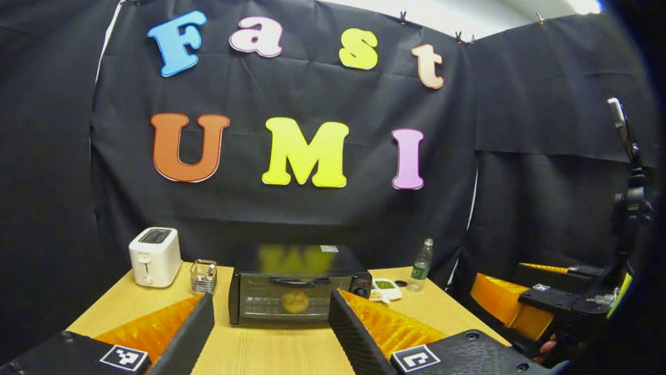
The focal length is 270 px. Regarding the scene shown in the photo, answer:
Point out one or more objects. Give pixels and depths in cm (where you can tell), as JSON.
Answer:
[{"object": "small glass jar", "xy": [203, 276]}, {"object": "black electric oven", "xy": [292, 285], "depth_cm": 52.9}, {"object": "white toaster", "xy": [154, 256], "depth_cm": 56.7}]

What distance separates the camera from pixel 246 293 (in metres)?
0.509

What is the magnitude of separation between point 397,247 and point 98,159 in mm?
1311

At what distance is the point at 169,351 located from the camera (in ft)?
0.217

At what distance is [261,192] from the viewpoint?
0.971 meters

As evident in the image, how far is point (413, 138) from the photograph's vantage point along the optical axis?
1.106 meters

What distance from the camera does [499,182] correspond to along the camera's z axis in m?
1.026

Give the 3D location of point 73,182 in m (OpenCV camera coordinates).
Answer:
(-0.852, -0.015, 0.554)

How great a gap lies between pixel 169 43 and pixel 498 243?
5.582 feet

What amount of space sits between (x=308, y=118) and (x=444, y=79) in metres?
0.766

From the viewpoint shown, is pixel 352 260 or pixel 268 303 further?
pixel 352 260

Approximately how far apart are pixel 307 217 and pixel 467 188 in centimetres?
81.6

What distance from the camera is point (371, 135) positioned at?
1072 mm

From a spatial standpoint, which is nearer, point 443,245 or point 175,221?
point 175,221

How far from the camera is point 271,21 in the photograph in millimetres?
882

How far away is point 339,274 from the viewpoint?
22.27 inches

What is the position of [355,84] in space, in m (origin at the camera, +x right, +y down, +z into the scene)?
(0.114, -0.490, 1.035)

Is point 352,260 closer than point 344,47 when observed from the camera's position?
Yes
